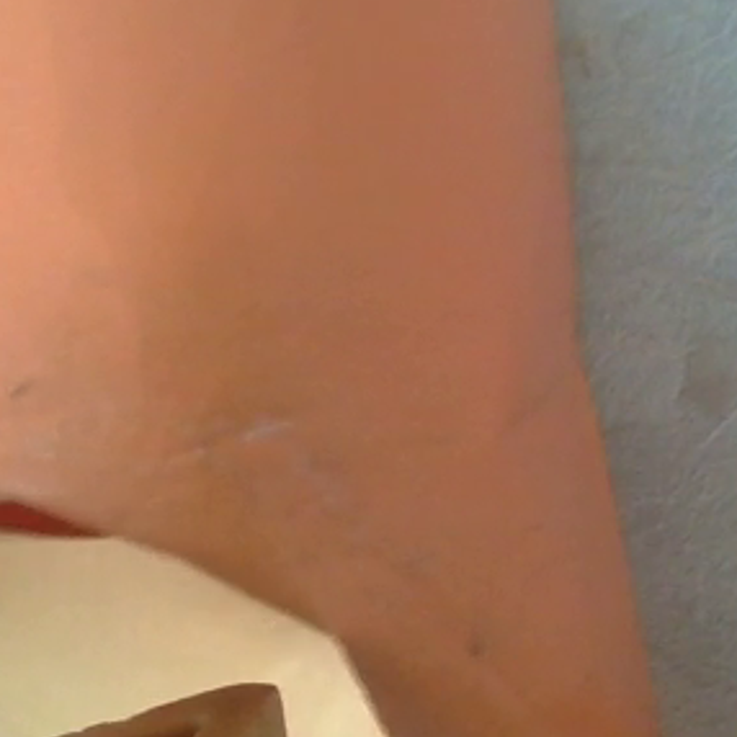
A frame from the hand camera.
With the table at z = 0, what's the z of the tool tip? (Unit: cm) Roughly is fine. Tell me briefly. The fingertips are 2 cm off the table.
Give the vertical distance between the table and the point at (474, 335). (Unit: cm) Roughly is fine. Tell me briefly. Measured up from the table, the point at (474, 335) is at 0 cm.
